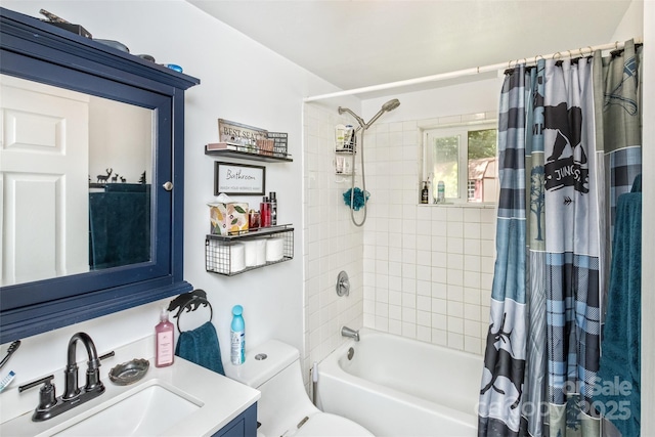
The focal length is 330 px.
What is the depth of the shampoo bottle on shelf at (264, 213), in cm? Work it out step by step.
Edge pixels: (265, 195), (265, 227)
True size: about 16.3 cm
Size in the image = 227 - 195 = 32 px
Depth = focal length * true size / size in the image = 330 * 16.3 / 32 = 168.1 cm
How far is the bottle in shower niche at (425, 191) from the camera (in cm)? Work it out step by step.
Edge pixels: (425, 180), (424, 204)
True size: about 18.3 cm
Size in the image = sqrt((425 - 424)^2 + (204 - 180)^2) = 24 px
Depth = focal length * true size / size in the image = 330 * 18.3 / 24 = 251.6 cm
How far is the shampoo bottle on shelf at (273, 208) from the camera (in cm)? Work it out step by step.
Edge pixels: (272, 191), (274, 225)
True size: about 18.0 cm
Size in the image = sqrt((274 - 272)^2 + (225 - 191)^2) = 34 px
Depth = focal length * true size / size in the image = 330 * 18.0 / 34 = 174.7 cm
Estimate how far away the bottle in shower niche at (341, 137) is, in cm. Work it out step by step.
Edge pixels: (340, 124), (339, 150)
True size: about 19.1 cm
Size in the image = sqrt((340 - 339)^2 + (150 - 124)^2) = 26 px
Depth = focal length * true size / size in the image = 330 * 19.1 / 26 = 242.4 cm
